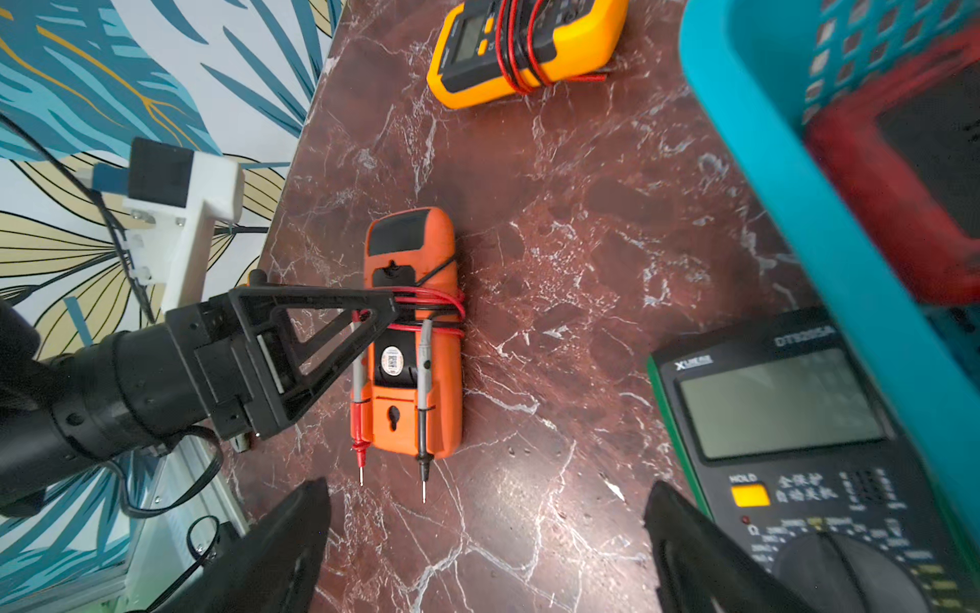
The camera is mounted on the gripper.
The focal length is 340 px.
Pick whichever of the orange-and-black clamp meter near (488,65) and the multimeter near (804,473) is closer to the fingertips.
multimeter
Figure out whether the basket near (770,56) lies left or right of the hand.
right
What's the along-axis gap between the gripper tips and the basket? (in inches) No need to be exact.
4
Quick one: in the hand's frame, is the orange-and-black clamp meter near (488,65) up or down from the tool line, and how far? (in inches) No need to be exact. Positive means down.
-5
